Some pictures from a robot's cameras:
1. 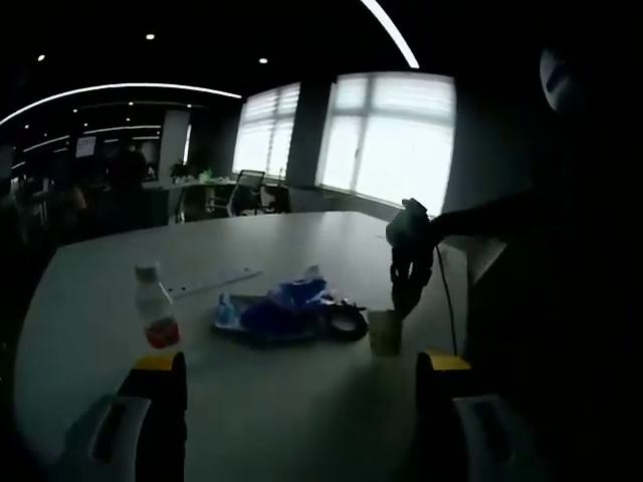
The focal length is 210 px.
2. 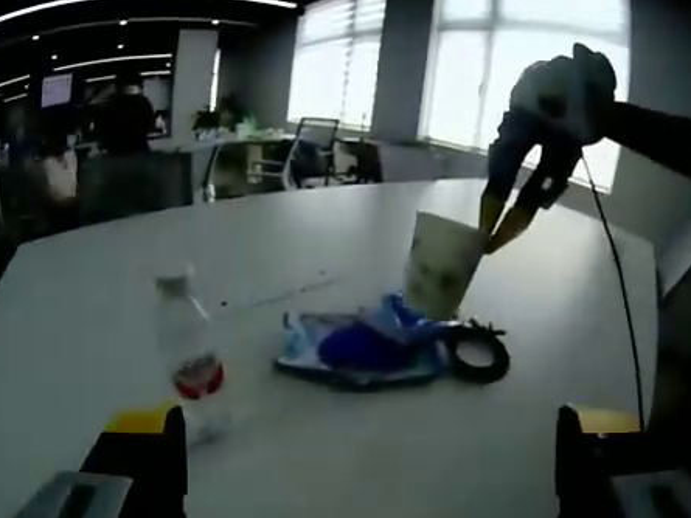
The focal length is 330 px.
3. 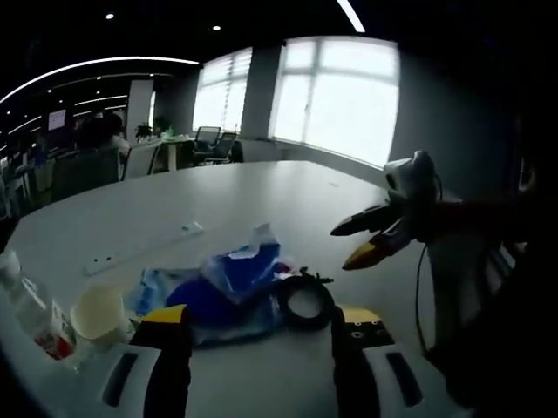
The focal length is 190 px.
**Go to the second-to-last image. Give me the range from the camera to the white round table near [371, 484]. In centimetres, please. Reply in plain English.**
I'd estimate 25 cm.

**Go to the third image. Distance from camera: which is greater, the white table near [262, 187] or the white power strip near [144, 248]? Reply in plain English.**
The white table is deeper.

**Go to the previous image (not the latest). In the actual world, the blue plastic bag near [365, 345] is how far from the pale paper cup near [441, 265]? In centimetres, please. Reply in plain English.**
I get 19 cm.

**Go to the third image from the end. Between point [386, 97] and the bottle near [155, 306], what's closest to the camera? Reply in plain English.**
Going with the bottle near [155, 306].

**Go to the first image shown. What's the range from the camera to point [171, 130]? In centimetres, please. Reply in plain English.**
It's about 364 cm away.

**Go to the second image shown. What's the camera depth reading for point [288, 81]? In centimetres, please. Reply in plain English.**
It's roughly 423 cm from the lens.

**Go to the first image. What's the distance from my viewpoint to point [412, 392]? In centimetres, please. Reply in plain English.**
It's about 28 cm away.

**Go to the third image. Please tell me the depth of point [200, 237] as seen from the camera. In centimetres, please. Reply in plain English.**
Approximately 40 cm.

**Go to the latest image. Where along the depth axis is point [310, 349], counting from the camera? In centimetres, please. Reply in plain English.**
Roughly 21 cm.

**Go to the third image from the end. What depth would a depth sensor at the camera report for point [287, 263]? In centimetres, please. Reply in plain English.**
Looks like 67 cm.

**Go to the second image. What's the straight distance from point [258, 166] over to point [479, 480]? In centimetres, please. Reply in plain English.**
Close to 316 cm.

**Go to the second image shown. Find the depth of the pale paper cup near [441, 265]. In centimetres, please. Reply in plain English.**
25 cm, roughly.

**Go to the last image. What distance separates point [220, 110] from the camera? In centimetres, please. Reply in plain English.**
328 cm or so.

